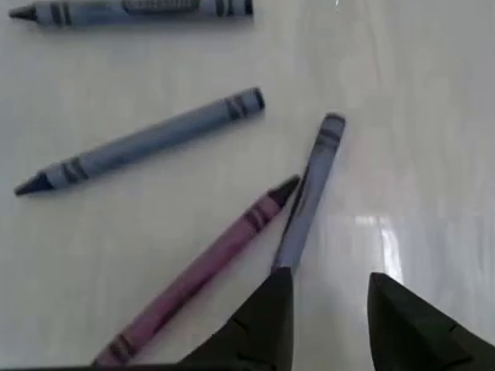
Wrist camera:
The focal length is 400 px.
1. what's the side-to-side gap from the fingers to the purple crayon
3.5 cm left
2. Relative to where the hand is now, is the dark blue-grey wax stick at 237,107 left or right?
left
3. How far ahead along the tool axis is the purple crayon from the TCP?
2.8 cm
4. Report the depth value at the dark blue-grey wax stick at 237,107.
14.7 cm
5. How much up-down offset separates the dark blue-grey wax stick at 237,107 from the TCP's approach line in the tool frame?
4.3 cm up
